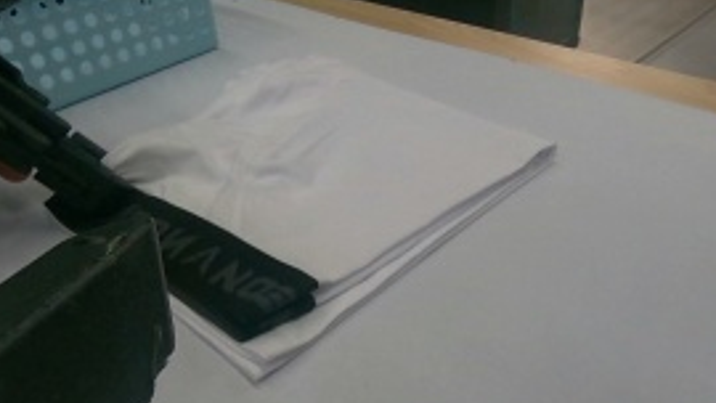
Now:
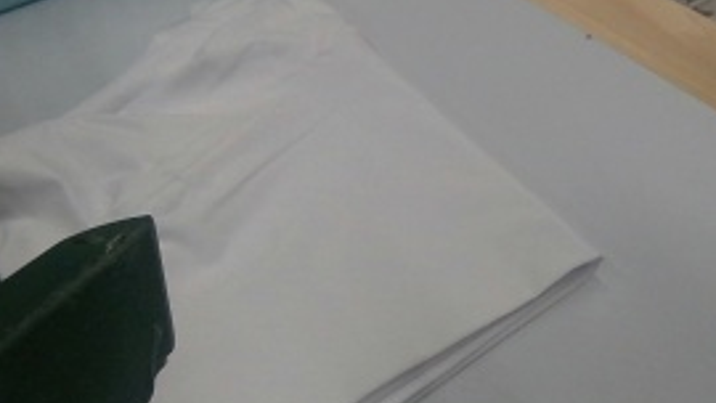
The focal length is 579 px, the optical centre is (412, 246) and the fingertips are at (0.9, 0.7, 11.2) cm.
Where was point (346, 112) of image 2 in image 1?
[369, 107]
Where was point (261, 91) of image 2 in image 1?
[310, 101]
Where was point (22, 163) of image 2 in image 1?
[171, 141]
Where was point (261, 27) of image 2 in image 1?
[296, 72]
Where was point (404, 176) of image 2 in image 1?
[418, 130]
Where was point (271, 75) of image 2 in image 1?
[312, 95]
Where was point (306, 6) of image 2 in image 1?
[320, 61]
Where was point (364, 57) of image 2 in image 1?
[370, 80]
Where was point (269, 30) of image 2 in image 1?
[302, 73]
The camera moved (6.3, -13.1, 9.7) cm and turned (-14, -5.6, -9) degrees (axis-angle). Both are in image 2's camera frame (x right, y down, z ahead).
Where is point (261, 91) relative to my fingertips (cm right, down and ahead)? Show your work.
Same point in image 1: (310, 101)
Lens distortion: small
Corrected for the turn = (310, 101) rotated by (14, 5.6, 9) degrees = (398, -71)
Disparity in y = -71 - 91 = -162 px
Pixels from centre = -71 - 246 = -317 px
Depth = (focal length × move down - pixels from centre × move ahead) / disparity = (579 × (-13.1) - (-317) × 9.7) / (-162) = (-7584.9 - (-3074.9)) / (-162) = -4510 / (-162) = 27.8 cm
Right of the camera = (x - centre x) × depth / focal length = (261 - 412) × 27.8 / 579 = -7.3 cm
Down from the camera = (y - centre y) × depth / focal length = (91 - 246) × 27.8 / 579 = -7.4 cm
Offset = (right, down, depth) - fingertips = (-7.3, -7.4, 27.8) - (0.9, 0.7, 11.2) = (-8.2, -8.1, 16.6) cm
Between the fingers? no
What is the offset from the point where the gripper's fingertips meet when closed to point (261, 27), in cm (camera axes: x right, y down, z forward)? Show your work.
Same point in image 1: (296, 72)
Lens distortion: small
Corrected for the turn = (296, 72) rotated by (14, 5.6, 9) degrees = (387, -108)
Disparity in y = -108 - 27 = -135 px
Pixels from centre = -108 - 246 = -354 px
Depth = (focal length × move down - pixels from centre × move ahead) / disparity = (579 × (-13.1) - (-354) × 9.7) / (-135) = (-7584.9 - (-3433.8)) / (-135) = -4151.1 / (-135) = 30.7 cm
Right of the camera = (x - centre x) × depth / focal length = (261 - 412) × 30.7 / 579 = -8.0 cm
Down from the camera = (y - centre y) × depth / focal length = (27 - 246) × 30.7 / 579 = -11.6 cm
Offset = (right, down, depth) - fingertips = (-8.0, -11.6, 30.7) - (0.9, 0.7, 11.2) = (-8.9, -12.3, 19.5) cm
Between the fingers? no
